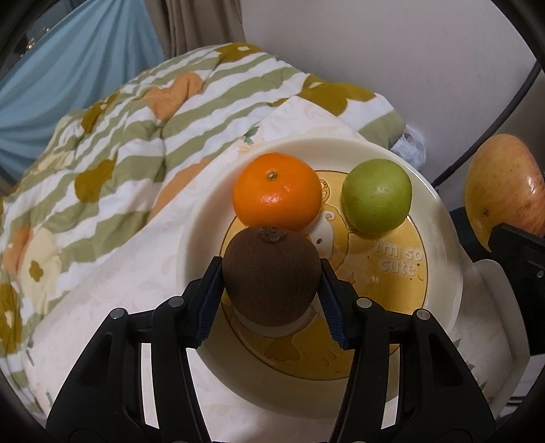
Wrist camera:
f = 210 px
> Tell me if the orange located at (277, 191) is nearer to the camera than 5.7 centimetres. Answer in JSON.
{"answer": false}
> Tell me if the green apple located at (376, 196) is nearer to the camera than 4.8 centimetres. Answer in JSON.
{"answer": false}
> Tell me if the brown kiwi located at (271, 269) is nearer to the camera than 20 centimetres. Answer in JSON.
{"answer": true}
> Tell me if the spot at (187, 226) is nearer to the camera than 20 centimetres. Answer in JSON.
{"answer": true}
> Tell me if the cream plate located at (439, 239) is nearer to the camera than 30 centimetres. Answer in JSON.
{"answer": true}
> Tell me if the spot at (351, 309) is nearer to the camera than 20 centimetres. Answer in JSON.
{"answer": true}
